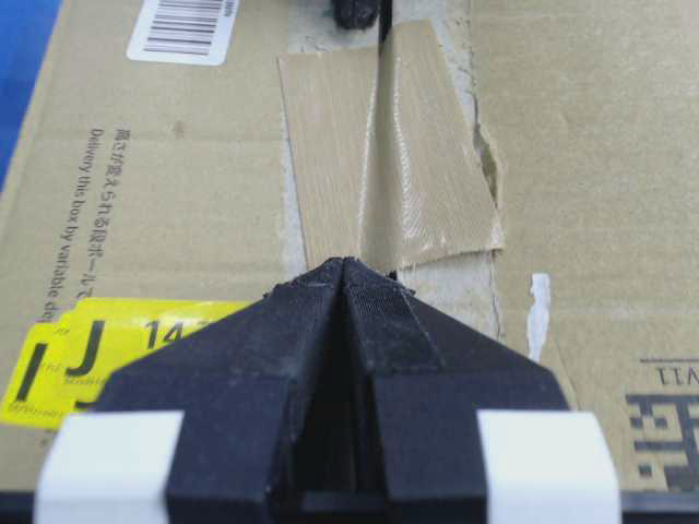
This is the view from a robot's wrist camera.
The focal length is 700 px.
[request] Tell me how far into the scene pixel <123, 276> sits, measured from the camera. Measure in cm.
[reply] approx. 13.4 cm
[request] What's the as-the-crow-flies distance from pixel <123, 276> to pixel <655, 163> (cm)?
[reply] approx. 10.9 cm
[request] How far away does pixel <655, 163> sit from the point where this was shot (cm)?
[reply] approx. 14.1 cm
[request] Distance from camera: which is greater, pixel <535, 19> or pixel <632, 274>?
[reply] pixel <535, 19>
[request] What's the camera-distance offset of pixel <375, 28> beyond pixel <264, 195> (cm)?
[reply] approx. 2.3 cm
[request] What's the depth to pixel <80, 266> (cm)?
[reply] approx. 13.5 cm
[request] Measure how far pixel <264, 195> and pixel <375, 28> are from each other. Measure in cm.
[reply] approx. 5.3 cm
